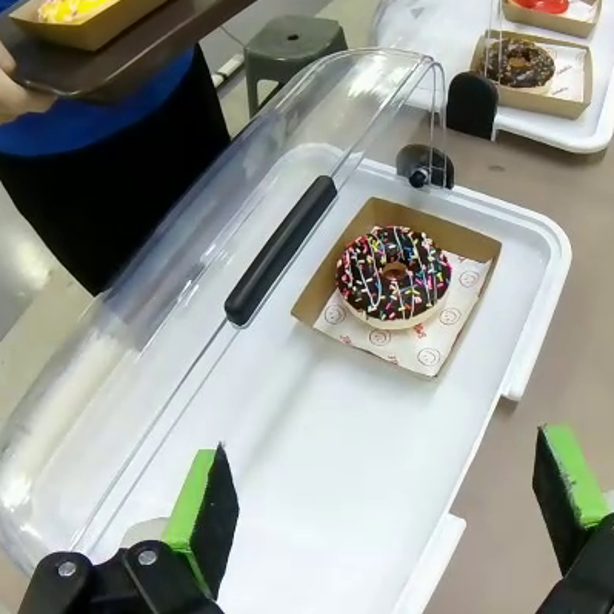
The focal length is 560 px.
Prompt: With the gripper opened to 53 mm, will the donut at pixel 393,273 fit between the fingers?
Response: No

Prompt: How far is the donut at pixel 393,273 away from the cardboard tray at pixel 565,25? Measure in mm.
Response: It's about 494 mm.

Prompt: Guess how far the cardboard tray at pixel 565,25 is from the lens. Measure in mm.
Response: Close to 686 mm.

